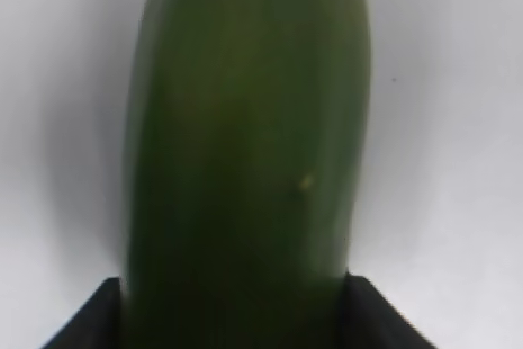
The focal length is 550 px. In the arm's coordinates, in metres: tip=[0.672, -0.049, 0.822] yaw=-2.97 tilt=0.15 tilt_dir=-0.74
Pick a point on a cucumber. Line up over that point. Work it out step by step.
Cucumber: at (252, 73)
Spot straight below the gripper: (233, 314)
Gap right in the picture ≈ 0.004 m
Gap up in the picture ≈ 0.053 m
Picture right, in the arm's axes = (cos(yaw), sin(yaw)) = (cos(-2.97), sin(-2.97)) = (-0.985, -0.171)
Picture up, in the arm's axes = (-sin(yaw), cos(yaw)) = (0.171, -0.985)
Move = gap right × picture right + gap up × picture up = 0.004 × (-0.985, -0.171) + 0.053 × (0.171, -0.985) = (0.005, -0.053) m
Target = tip + move = (0.672, -0.049) + (0.005, -0.053) = (0.677, -0.102) m
Length of the move = √(0.005² + (-0.053)²) = 0.053 m
Lined up already (within 0.02 m)? 0.053 ≥ 0.02, so no
